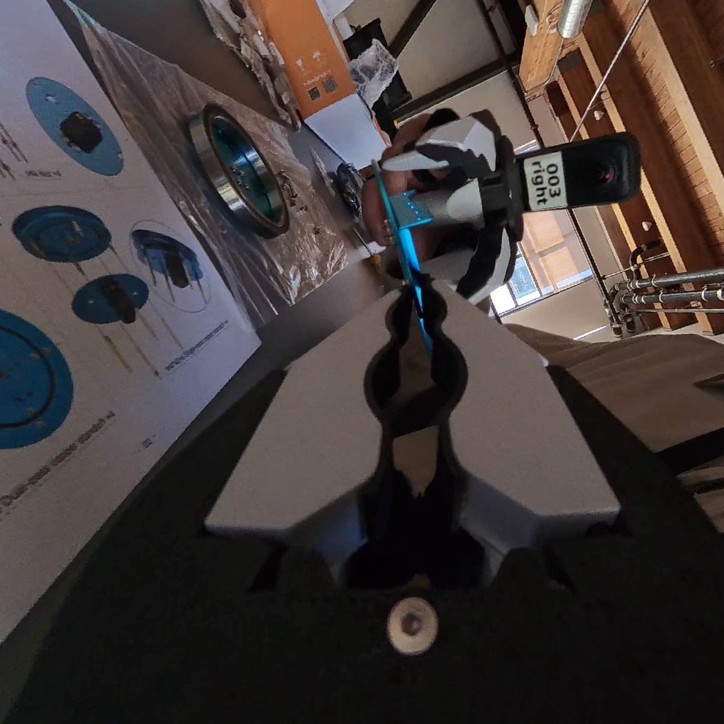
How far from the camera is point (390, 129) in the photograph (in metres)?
2.967

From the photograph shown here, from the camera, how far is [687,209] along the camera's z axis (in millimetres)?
4003

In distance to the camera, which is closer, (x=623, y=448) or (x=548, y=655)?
(x=548, y=655)

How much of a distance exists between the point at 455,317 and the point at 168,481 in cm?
7.1

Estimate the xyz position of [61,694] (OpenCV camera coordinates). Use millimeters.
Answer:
(-32, 36, 56)

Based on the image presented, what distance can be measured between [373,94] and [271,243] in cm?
62.5

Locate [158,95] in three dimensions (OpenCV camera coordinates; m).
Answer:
(-0.117, -0.159, 0.261)

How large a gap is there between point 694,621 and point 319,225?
0.462m

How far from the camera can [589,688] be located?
0.045 metres

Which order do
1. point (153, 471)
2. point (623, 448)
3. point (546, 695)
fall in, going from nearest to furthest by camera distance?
point (546, 695) → point (623, 448) → point (153, 471)

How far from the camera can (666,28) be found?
9.780 ft

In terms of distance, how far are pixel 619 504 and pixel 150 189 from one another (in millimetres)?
235

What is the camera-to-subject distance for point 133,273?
0.618 feet

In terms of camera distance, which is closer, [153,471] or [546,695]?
[546,695]

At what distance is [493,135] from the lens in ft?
0.816

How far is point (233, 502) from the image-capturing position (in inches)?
2.88

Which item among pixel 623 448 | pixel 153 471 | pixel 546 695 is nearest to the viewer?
pixel 546 695

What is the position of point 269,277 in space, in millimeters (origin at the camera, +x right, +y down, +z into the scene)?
(-61, -60, 304)

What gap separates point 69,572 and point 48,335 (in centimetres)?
6.7

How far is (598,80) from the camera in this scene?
4.163 metres

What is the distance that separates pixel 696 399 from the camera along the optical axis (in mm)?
309

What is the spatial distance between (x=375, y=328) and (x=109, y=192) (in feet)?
0.496

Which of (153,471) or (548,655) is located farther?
(153,471)
